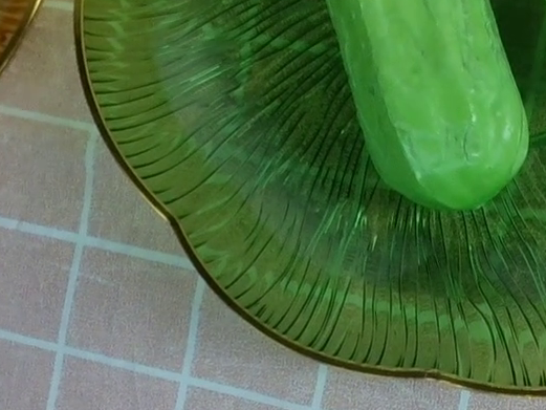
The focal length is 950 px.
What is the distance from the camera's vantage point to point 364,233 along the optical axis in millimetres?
314

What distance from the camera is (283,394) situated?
32.2cm

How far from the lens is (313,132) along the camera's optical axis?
1.057 ft

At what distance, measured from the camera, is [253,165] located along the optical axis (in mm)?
319

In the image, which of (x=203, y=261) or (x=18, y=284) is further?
(x=18, y=284)

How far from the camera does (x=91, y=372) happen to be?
34.2 centimetres

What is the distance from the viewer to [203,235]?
0.298m

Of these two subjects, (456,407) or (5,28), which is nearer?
(456,407)

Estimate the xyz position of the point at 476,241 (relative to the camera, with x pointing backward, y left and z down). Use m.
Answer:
(-0.305, -0.066, 0.012)

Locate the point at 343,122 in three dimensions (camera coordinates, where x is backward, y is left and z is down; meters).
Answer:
(-0.320, -0.024, -0.028)

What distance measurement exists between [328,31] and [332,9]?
0.121 ft

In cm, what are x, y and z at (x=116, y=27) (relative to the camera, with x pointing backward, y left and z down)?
(-31.0, 4.9, -5.5)

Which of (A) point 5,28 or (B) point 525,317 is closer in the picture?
(B) point 525,317

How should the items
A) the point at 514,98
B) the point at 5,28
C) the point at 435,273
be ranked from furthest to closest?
the point at 5,28
the point at 435,273
the point at 514,98

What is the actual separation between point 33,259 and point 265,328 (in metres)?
0.109

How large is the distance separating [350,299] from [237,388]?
5.7 centimetres

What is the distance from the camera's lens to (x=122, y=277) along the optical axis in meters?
0.340

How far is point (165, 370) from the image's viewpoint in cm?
33.5

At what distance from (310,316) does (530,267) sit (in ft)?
0.236

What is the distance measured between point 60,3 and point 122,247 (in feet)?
0.285

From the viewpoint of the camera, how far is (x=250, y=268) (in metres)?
0.297

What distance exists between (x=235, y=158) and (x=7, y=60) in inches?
3.54

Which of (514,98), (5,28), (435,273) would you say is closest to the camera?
(514,98)
